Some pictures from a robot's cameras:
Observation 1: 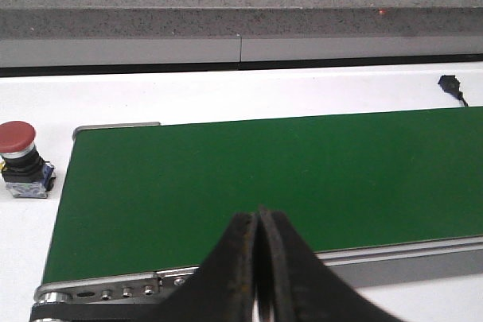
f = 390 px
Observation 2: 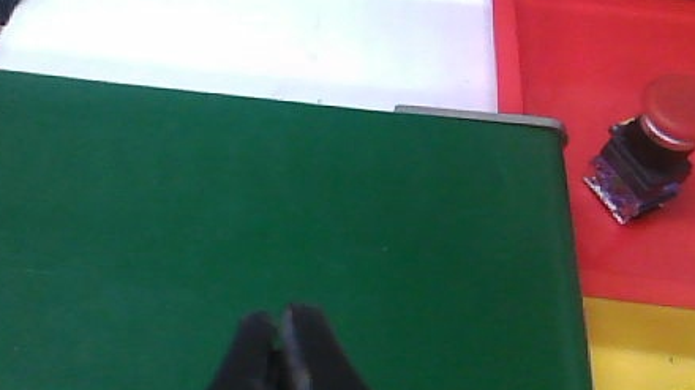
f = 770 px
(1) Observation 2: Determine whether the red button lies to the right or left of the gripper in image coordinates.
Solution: right
